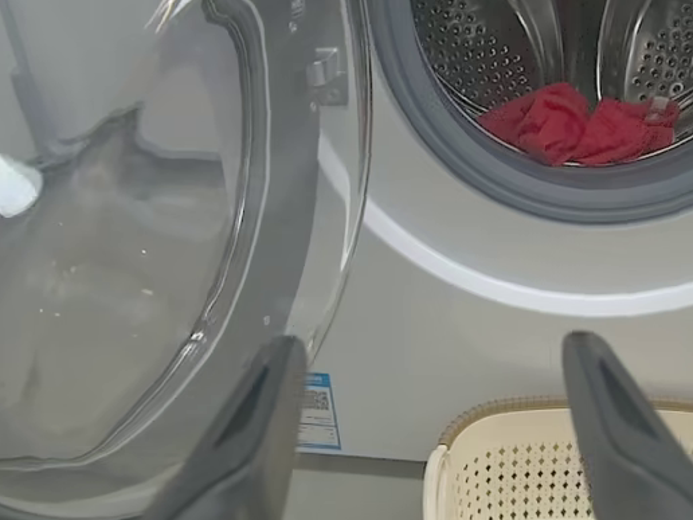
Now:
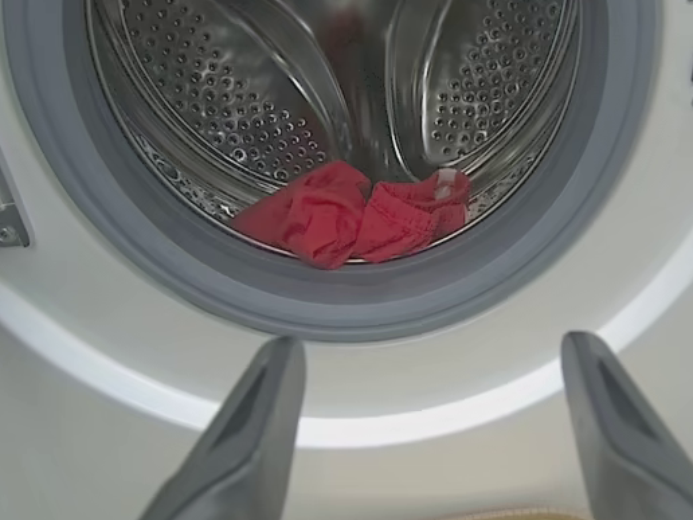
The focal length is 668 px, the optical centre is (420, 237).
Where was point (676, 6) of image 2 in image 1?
out of view
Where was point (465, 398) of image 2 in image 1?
[656, 287]
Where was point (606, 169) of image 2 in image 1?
out of view
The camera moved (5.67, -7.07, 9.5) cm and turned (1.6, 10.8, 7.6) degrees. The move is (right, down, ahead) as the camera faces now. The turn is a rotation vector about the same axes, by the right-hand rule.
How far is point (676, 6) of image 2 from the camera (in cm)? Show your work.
Same point in image 1: out of view, so can't triangulate
Depth by eye ≈ 33.2 cm
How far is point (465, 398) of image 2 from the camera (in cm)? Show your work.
Same point in image 1: (656, 287)
Lens distortion: small
Corrected for the turn = (656, 287) rotated by (-1.6, -10.8, -7.6) degrees = (528, 281)
Parallax in y = 281 - 398 = -117 px
Pixels from centre = 281 - 237 = 44 px
Depth = (focal length × move down - pixels from centre × move ahead) / parallax = (668 × (-7.07) - 44 × 9.5) / (-117) = (-4722.76 - 418) / (-117) = -5140.76 / (-117) = 43.9 cm
